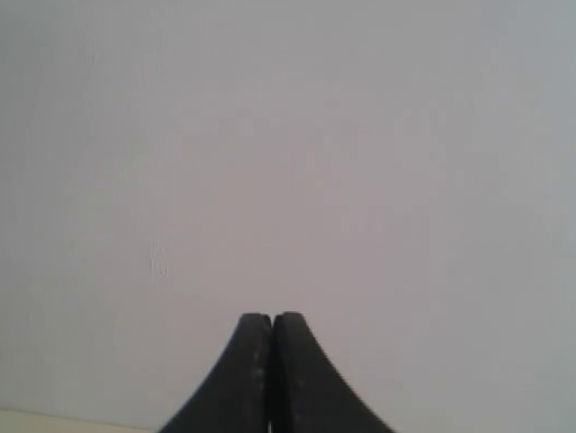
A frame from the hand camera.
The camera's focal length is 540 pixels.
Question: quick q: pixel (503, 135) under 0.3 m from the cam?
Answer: no

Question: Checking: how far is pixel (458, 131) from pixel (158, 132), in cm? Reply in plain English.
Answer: A straight line from pixel (458, 131) to pixel (158, 132) would be 24.7 cm long.

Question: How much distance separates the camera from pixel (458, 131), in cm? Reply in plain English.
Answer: Looking through the camera, pixel (458, 131) is about 45.5 cm away.

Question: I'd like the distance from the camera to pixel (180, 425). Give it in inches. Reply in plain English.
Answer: In camera coordinates, pixel (180, 425) has a depth of 2.9 in.

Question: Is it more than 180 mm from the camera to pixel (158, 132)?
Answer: yes

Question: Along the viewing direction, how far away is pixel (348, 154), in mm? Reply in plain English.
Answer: Pixel (348, 154) has a depth from the camera of 453 mm.

